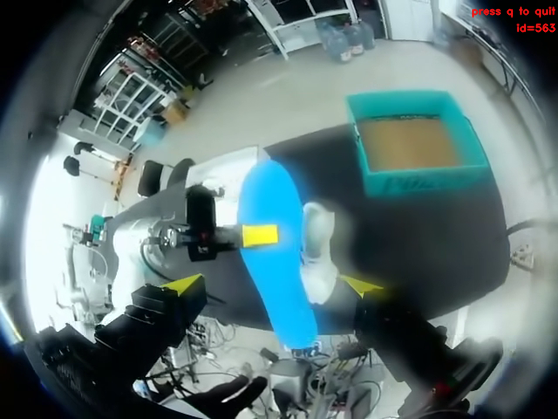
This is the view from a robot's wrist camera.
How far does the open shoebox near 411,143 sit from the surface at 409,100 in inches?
5.9in
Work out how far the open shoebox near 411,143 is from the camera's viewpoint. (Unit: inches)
18.3in
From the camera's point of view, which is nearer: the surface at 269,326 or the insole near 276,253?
The insole near 276,253
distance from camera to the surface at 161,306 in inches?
2.4in
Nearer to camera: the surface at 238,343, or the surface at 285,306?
The surface at 285,306
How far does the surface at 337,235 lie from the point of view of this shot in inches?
20.8in
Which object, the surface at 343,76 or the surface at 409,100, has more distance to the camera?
The surface at 343,76
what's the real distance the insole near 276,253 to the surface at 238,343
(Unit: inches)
65.8in
